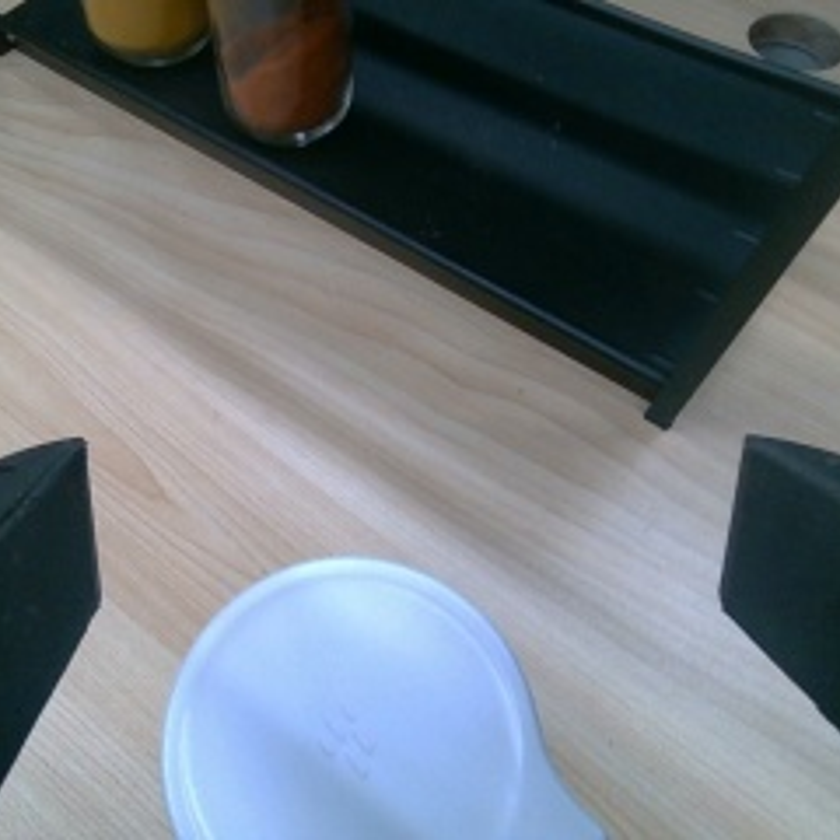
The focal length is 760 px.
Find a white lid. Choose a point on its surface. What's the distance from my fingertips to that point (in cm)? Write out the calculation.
Where the fingertips would meet: pixel (395, 464), depth ≈ 11.2 cm
White lid: pixel (355, 719), depth ≈ 12.0 cm
Forward = object depth − fingertip depth = 12.0 − 11.2 = 0.8 cm
Right of the fingertips ≈ -0.6 cm
Down from the fingertips ≈ 4.1 cm
Distance = √(forward² + right² + down²) = √(0.8² + (-0.6)² + 4.1²) = 4.2 cm
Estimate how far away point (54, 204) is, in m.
0.354
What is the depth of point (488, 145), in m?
0.348
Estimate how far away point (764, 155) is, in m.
0.340
